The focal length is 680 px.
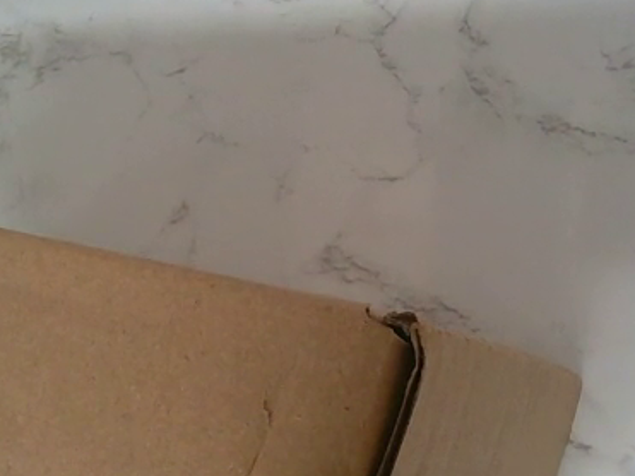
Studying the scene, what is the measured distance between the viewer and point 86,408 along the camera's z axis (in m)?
0.115

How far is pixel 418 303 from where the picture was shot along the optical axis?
256 mm

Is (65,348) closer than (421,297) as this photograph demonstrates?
Yes

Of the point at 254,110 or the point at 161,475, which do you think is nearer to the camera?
the point at 161,475

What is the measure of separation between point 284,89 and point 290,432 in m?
0.231

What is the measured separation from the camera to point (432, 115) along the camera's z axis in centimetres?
26.8

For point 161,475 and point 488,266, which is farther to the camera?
point 488,266

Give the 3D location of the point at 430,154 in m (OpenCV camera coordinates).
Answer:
(0.043, -0.031, 0.266)

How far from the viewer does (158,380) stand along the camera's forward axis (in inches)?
4.26

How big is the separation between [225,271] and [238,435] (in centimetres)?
20.8

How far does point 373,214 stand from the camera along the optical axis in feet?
0.895

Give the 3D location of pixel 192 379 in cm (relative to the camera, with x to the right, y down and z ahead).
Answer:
(-2.0, 2.2, 10.4)

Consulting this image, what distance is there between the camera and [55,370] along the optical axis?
120mm

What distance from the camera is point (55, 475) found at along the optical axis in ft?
0.384

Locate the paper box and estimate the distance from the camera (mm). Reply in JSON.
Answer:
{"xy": [62, 387], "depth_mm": 119}

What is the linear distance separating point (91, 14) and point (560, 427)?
1.042 ft

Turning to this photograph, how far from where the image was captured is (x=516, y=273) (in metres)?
0.241
